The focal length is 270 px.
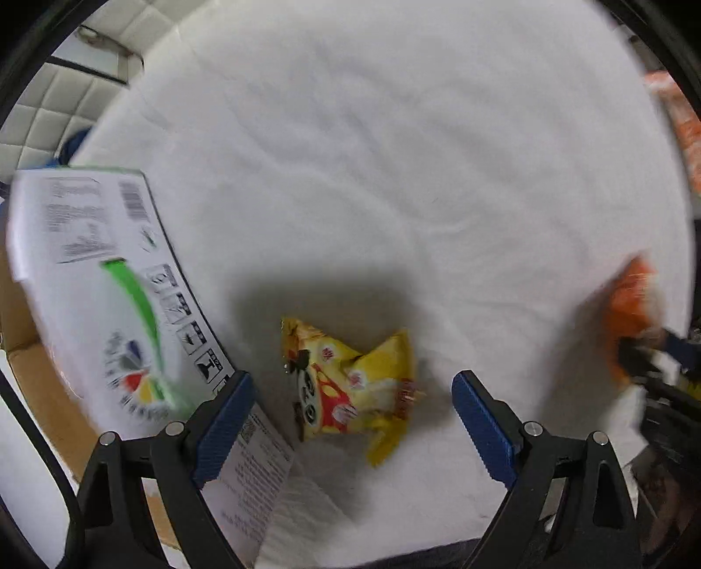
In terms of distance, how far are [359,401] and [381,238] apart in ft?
0.31

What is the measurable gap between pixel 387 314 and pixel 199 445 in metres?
0.13

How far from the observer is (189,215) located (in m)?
0.15

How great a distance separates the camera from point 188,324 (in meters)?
0.15

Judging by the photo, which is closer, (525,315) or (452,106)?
(452,106)

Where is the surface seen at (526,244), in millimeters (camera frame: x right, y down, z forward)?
(114, -35, 147)

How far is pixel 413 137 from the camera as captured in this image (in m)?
0.14

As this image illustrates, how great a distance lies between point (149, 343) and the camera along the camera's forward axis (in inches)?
4.36

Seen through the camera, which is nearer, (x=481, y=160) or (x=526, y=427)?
(x=526, y=427)

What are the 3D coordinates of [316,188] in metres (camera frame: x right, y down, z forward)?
(-0.022, -0.064, 0.148)

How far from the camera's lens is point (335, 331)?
0.548 feet

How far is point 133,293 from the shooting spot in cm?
11.1

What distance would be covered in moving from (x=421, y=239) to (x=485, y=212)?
0.04 metres

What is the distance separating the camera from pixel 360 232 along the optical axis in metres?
0.15

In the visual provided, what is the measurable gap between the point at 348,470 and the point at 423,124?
0.887ft

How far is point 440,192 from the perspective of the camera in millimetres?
144

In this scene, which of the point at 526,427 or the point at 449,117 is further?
the point at 449,117

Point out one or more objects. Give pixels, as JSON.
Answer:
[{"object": "printed cardboard box", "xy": [105, 285]}]
